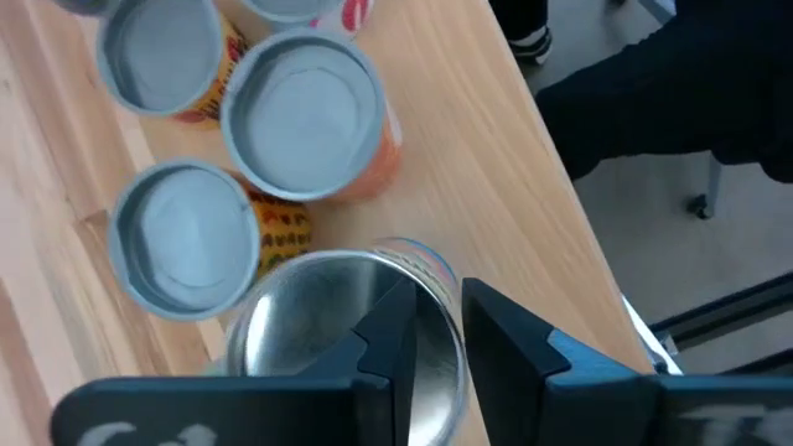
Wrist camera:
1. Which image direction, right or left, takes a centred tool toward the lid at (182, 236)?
left
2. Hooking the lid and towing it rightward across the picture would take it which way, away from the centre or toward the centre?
toward the centre
